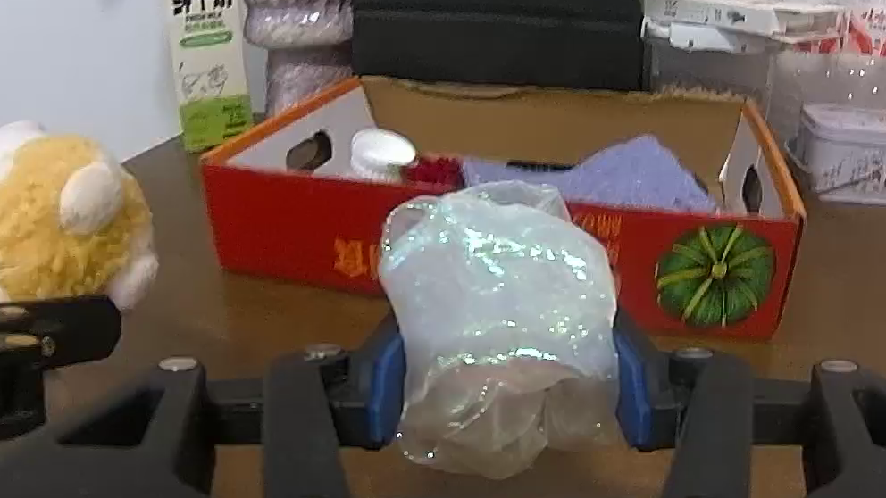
> What displacement of the purple cloth @ [633, 172], in camera-frame left/right, up/down and forward/back, would make it coincide with the cardboard box @ [306, 225]? Measure in mm. Use signs: + is right and down and forward.
-184, 28, -54
> To reach the cardboard box @ [306, 225], does the iridescent plastic bag @ [505, 297] need to go left or right, judging by the image?
left
> Is the iridescent plastic bag @ [505, 297] too big across to fit between gripper fingers set to 50 mm? Return a boolean.
False
> To place the purple cloth @ [633, 172] at the iridescent plastic bag @ [505, 297], would a person move it down or up in the picture?
down
